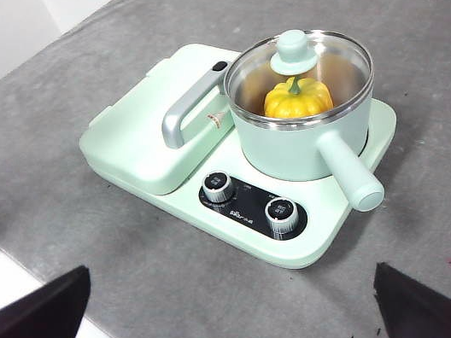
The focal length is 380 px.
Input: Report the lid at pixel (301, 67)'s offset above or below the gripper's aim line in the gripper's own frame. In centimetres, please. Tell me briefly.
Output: Go 4.3 centimetres up.
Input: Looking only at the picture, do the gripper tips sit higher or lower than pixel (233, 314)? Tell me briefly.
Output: In the picture, the gripper tips appear higher than pixel (233, 314).
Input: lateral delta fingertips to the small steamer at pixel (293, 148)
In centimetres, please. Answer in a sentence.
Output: Measured left/right from the fingertips, the small steamer at pixel (293, 148) sits 6.3 centimetres to the right.
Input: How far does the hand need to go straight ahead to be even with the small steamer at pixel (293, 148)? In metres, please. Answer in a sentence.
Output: Along where the gripper points, the separation between its tips and the small steamer at pixel (293, 148) is 0.276 metres.
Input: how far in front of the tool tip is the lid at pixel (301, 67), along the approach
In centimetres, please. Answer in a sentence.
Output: For the fingertips to be even with the lid at pixel (301, 67), the arm must advance 29.6 centimetres.
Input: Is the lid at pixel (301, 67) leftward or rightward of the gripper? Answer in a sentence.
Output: Measured against the claw, the lid at pixel (301, 67) lies right.
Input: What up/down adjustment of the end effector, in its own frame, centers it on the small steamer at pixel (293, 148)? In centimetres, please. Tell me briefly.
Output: The gripper should go 3.5 centimetres down.
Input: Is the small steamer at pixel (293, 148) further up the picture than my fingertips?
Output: Yes.
